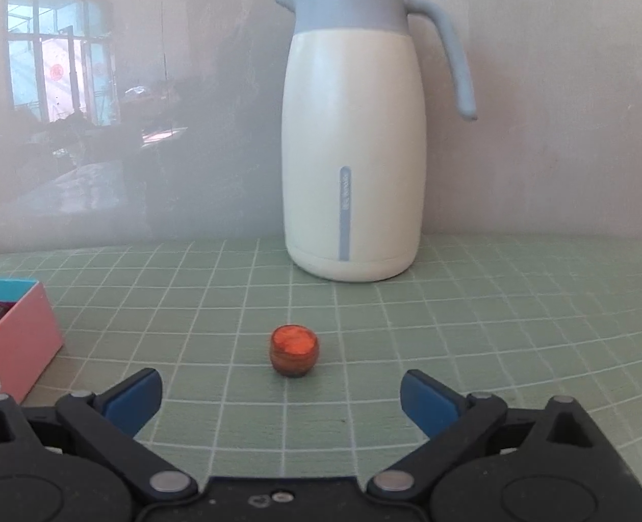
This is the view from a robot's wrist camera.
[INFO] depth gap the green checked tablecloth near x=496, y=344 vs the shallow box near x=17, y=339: 6.5 centimetres
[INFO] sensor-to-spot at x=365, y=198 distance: 28.8 centimetres
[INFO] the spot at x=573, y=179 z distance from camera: 41.1 centimetres
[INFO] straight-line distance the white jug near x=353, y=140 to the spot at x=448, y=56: 11.3 centimetres
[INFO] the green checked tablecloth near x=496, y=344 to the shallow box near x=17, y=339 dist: 32.6 centimetres
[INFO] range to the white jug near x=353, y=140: 27.3 centimetres
